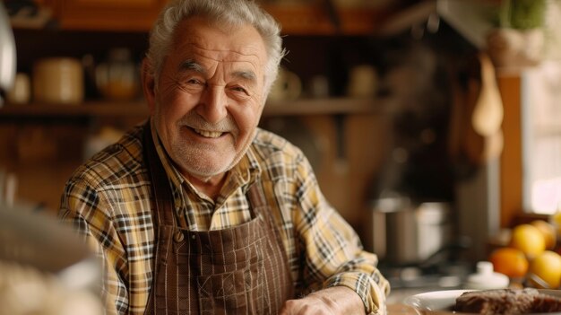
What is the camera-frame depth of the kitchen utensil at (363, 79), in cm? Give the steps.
Opposite edges: (362, 64), (362, 98)
True size parallel to the image plane ≈ 18.5 cm
Apparent size = 98 - 64 = 34 px
Focal length ≈ 680 px
Distance from the camera = focal length * true size / apparent size = 680 * 18.5 / 34 = 370.0 cm
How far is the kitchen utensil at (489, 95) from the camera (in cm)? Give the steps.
Opposite edges: (489, 57), (480, 135)
True size parallel to the image plane ≈ 33.9 cm
Apparent size = sqrt((489 - 480)^2 + (135 - 57)^2) = 79 px
Distance from the camera = focal length * true size / apparent size = 680 * 33.9 / 79 = 291.8 cm
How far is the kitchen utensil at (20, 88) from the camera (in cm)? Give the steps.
Opposite edges: (18, 72), (18, 103)
True size parallel to the image plane ≈ 14.8 cm
Apparent size = 103 - 72 = 31 px
Distance from the camera = focal length * true size / apparent size = 680 * 14.8 / 31 = 324.6 cm
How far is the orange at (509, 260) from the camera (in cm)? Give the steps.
Opposite edges: (490, 261), (528, 261)
True size parallel to the image plane ≈ 11.1 cm
Apparent size = 528 - 490 = 38 px
Distance from the camera = focal length * true size / apparent size = 680 * 11.1 / 38 = 198.6 cm
